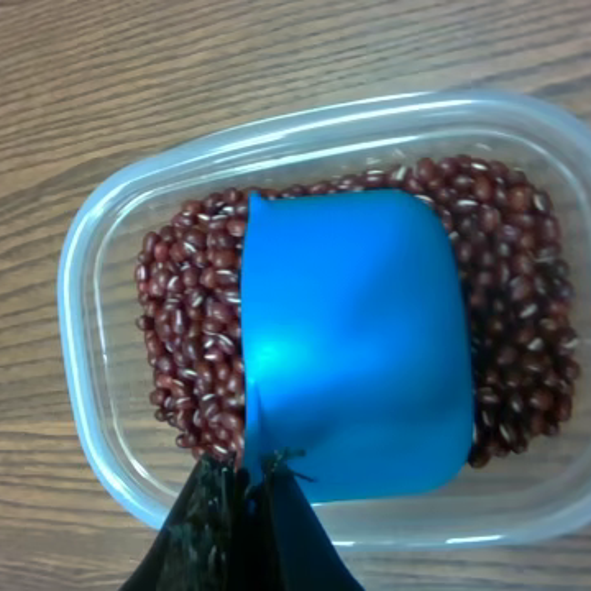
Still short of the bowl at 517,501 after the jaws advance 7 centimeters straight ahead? No
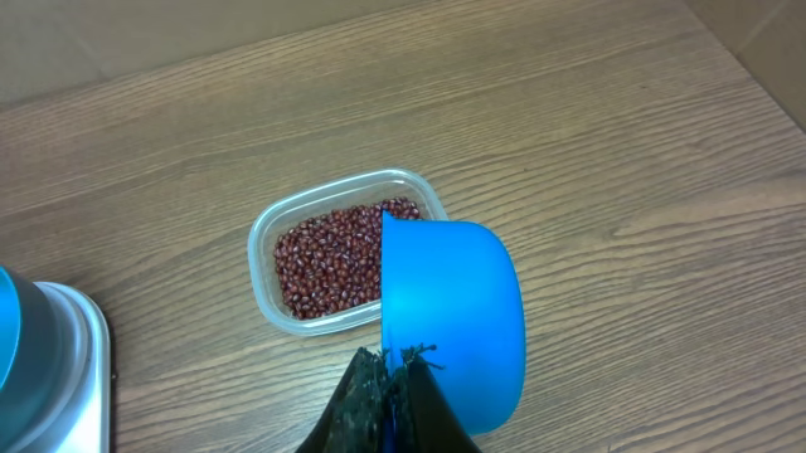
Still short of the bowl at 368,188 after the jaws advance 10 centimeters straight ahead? Yes
